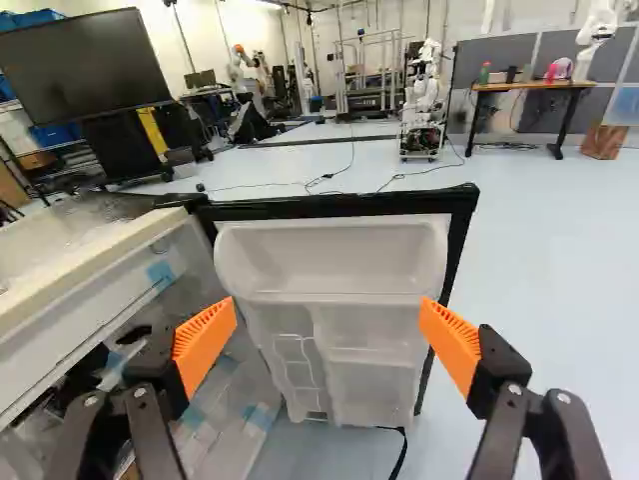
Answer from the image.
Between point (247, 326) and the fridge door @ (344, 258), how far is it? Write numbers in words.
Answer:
two hundred sixty-eight millimetres
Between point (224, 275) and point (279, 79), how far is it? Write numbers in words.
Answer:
eight thousand nine hundred eighty-four millimetres
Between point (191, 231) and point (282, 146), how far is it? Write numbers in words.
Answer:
four thousand five hundred twenty-five millimetres
